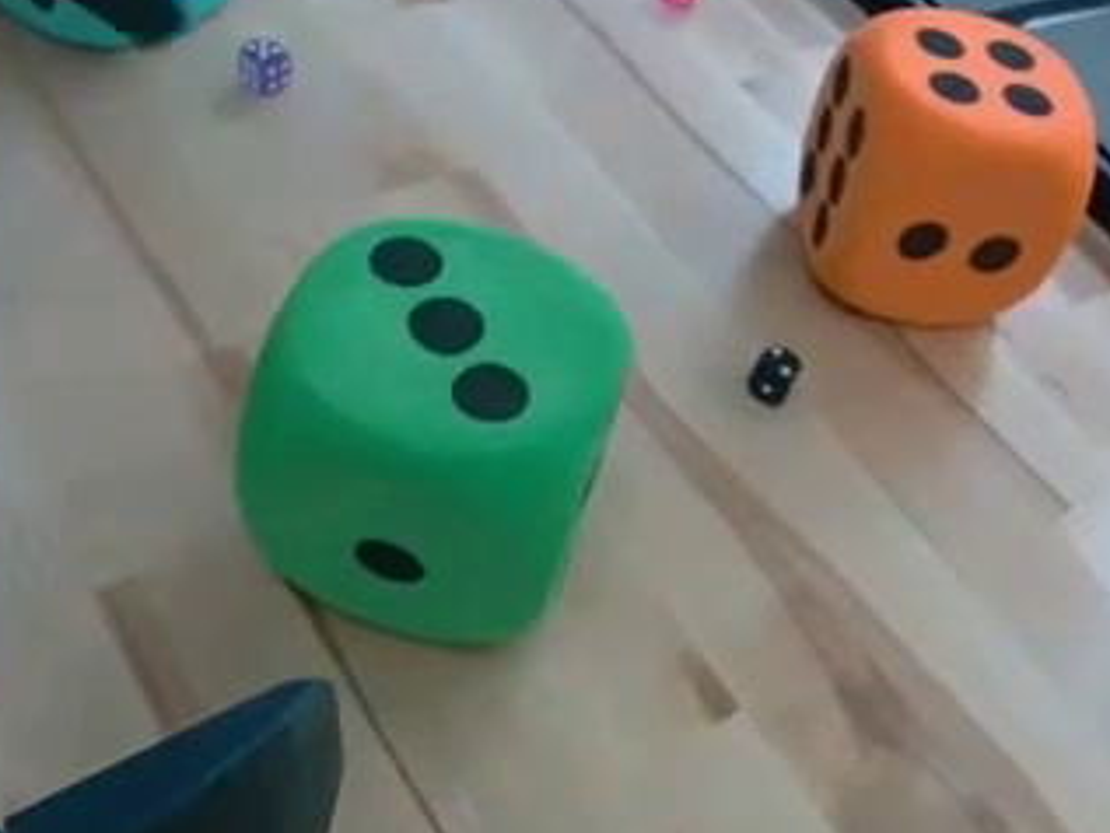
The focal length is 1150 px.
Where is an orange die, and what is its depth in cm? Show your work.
Pixel: (950, 127)
Edges: (909, 320), (984, 18)
Apparent size = sqrt((984 - 909)^2 + (320 - 18)^2) = 311 px
True size ≈ 10.4 cm
Distance from the camera = focal length * true size / apparent size = 1150 * 10.4 / 311 = 38.5 cm
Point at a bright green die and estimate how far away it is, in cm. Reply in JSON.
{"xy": [446, 351], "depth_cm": 25.7}
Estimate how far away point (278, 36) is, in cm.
43.4
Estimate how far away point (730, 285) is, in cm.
40.8
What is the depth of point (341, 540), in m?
0.266
